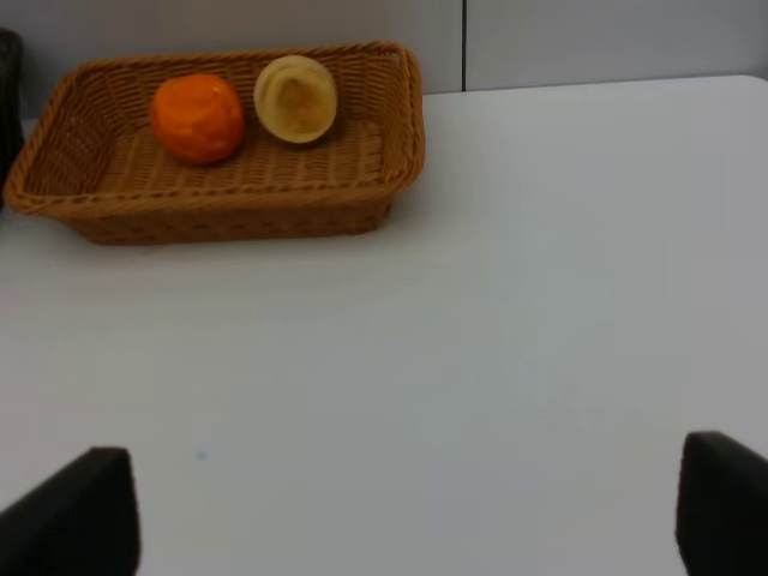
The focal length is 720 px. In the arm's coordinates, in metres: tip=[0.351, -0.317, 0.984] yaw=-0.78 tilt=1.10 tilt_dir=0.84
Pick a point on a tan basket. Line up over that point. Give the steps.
Tan basket: pixel (216, 222)
Where the gripper would land: below the image
Offset right in the image ≈ -0.141 m
Offset up in the image ≈ 0.316 m
Image right, in the arm's axes = (cos(yaw), sin(yaw)) = (cos(-0.78), sin(-0.78)) = (0.711, -0.703)
Image up, in the arm's axes = (-sin(yaw), cos(yaw)) = (0.703, 0.711)
Move = offset right * image right + offset up * image up = -0.141 * (0.711, -0.703) + 0.316 * (0.703, 0.711) = (0.122, 0.324) m
Target = tip + move = (0.351, -0.317) + (0.122, 0.324) = (0.473, 0.007) m
Length of the move = sqrt(0.122^2 + 0.324^2) = 0.346 m
Already lined up (within 0.02 m)? 0.346 >= 0.02, so no
